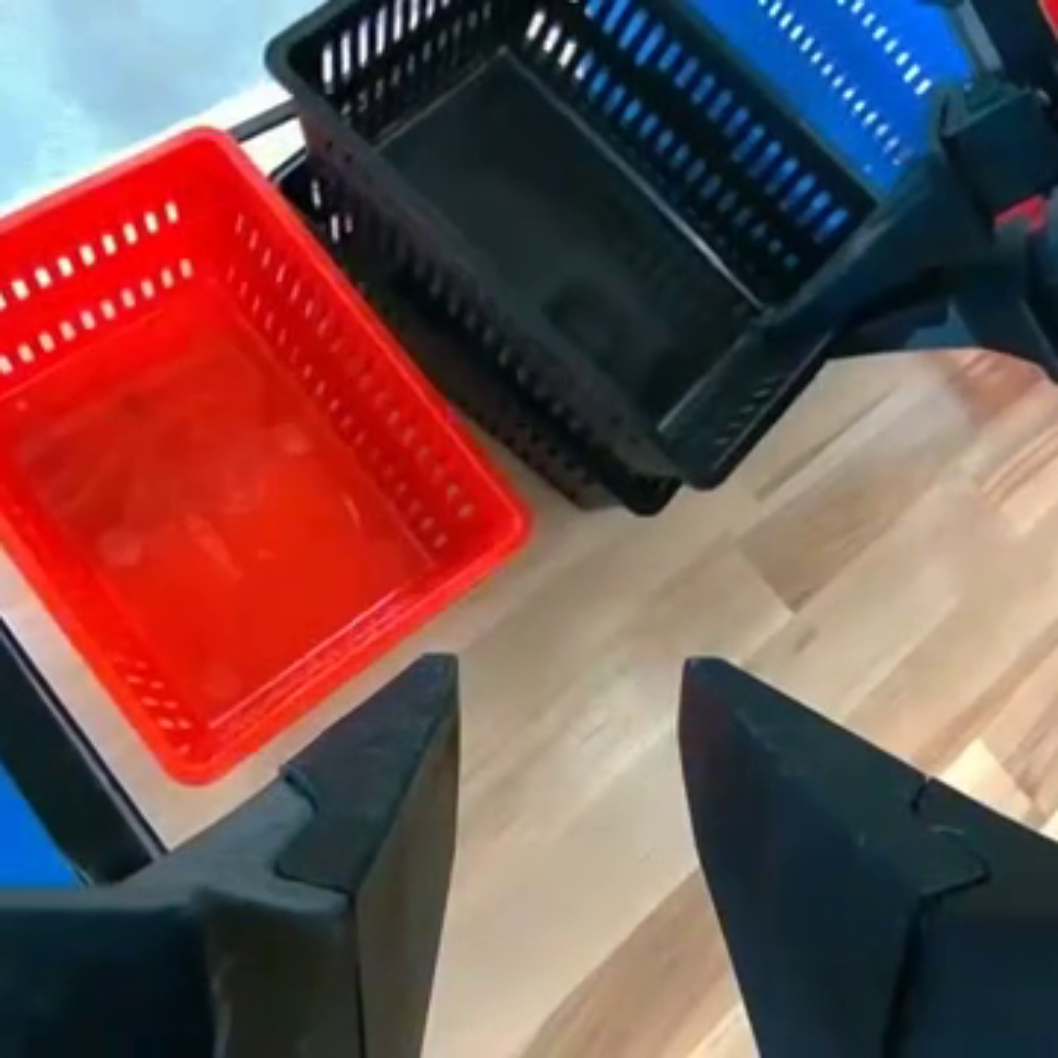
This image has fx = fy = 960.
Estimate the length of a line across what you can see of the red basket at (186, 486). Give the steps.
Real span ≈ 11.6 cm
Edge pixels: (8, 553), (361, 298)
Apparent span = √((361 - 8)² + (553 - 298)²) = 435 px
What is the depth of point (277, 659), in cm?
29.7
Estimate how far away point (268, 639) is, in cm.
29.8
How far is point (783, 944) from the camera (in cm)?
7.9
